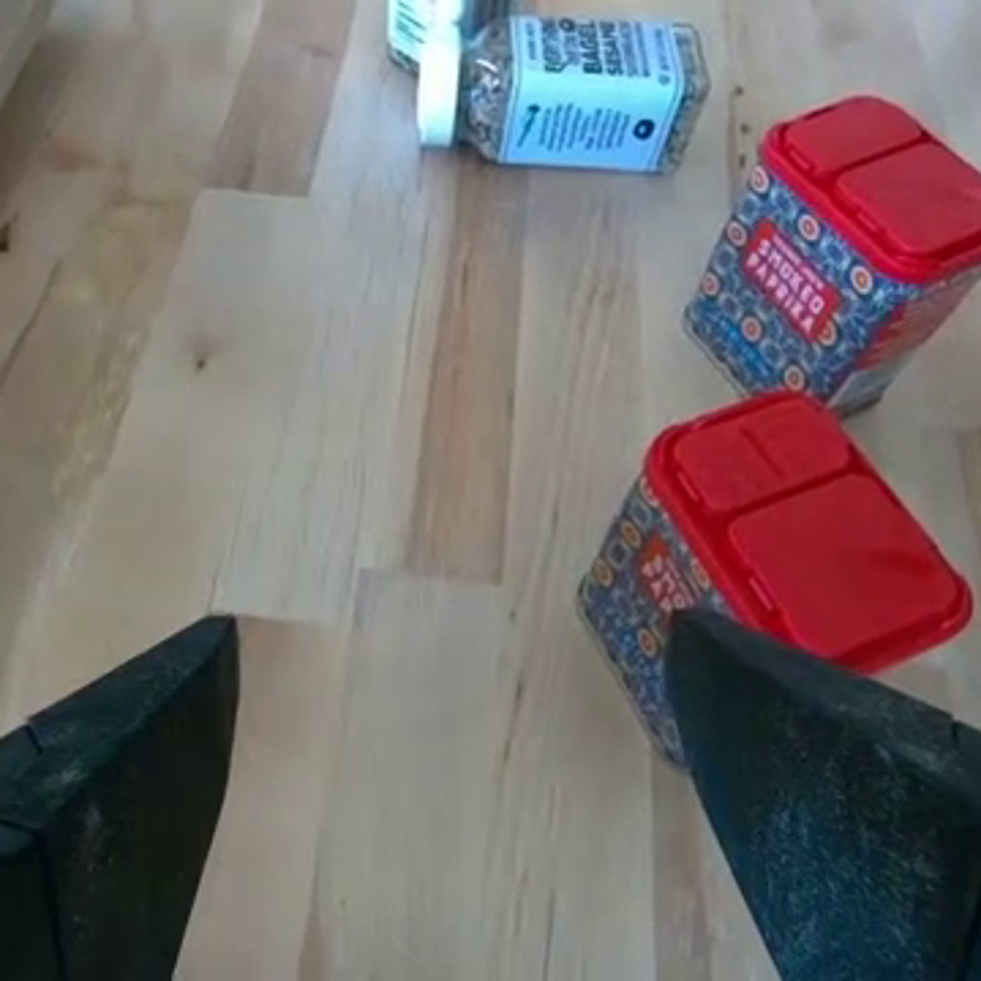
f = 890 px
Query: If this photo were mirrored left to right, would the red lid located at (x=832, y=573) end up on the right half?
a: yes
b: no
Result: b
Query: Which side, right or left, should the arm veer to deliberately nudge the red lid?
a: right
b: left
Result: a
